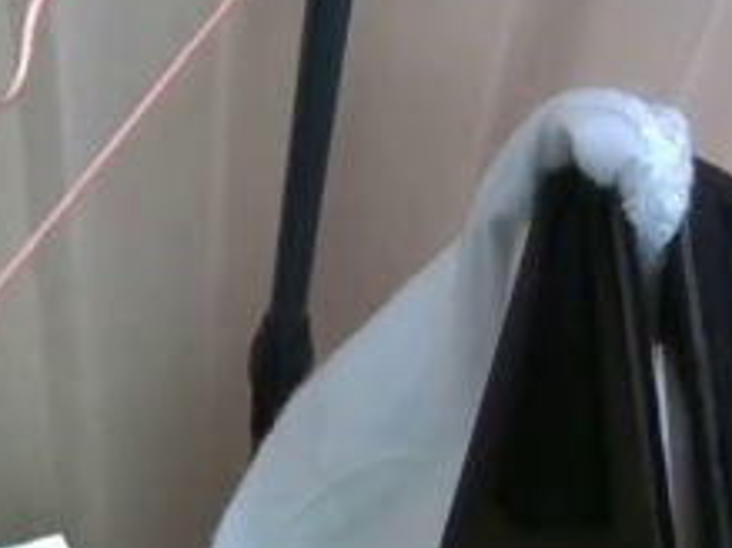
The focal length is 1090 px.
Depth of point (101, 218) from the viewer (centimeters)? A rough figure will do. approximately 97 cm
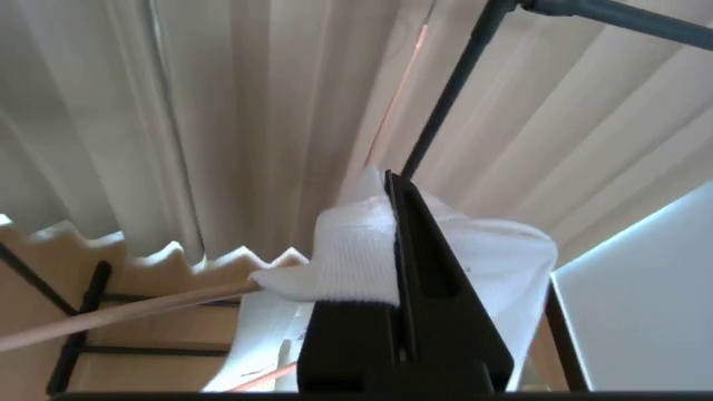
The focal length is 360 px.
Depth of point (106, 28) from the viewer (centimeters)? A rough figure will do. approximately 61 cm
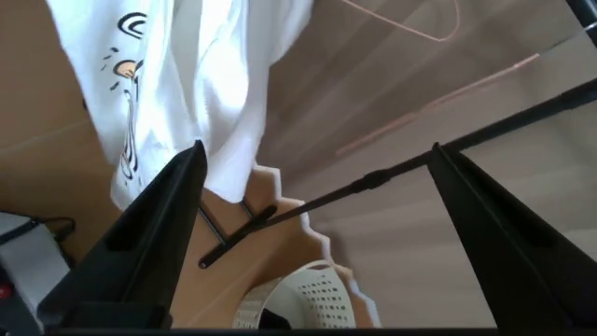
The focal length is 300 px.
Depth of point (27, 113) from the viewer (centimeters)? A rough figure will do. approximately 104 cm
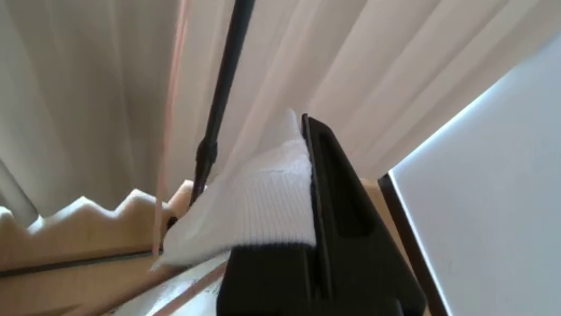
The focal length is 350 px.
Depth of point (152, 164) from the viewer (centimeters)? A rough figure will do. approximately 108 cm
